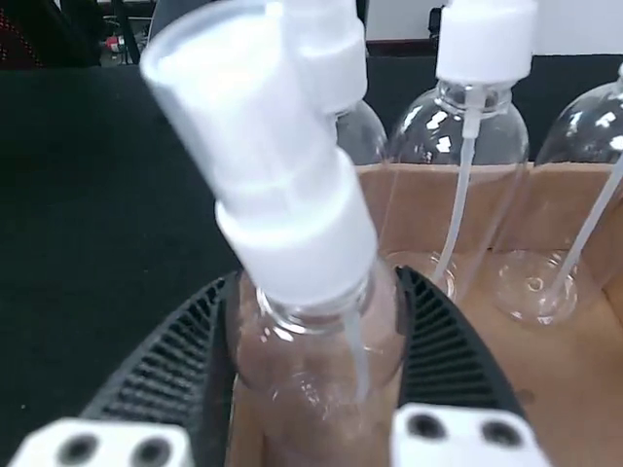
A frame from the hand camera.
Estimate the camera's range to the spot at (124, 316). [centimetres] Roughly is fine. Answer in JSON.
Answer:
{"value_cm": 20}
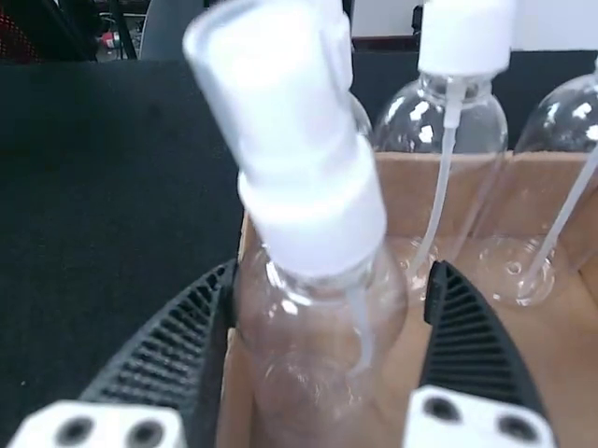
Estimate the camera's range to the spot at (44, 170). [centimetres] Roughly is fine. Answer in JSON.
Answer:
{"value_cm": 26}
